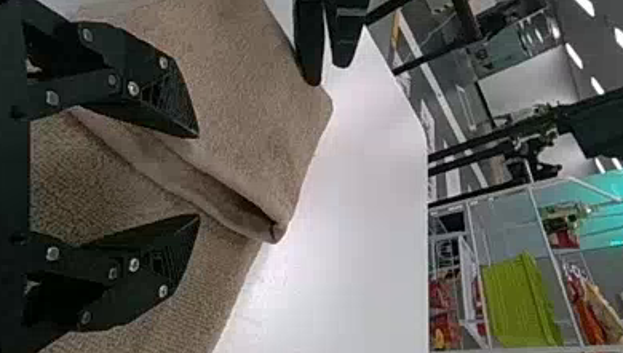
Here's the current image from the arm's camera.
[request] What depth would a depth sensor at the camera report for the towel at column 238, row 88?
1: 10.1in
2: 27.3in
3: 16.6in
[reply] 1: 10.1in
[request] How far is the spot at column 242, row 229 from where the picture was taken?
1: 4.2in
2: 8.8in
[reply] 2: 8.8in
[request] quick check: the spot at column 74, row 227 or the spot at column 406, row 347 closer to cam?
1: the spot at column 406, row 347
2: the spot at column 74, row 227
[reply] 2: the spot at column 74, row 227
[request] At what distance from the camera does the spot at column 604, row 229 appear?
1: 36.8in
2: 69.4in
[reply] 2: 69.4in
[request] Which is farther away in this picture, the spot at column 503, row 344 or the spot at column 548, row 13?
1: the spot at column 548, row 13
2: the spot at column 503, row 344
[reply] 1: the spot at column 548, row 13
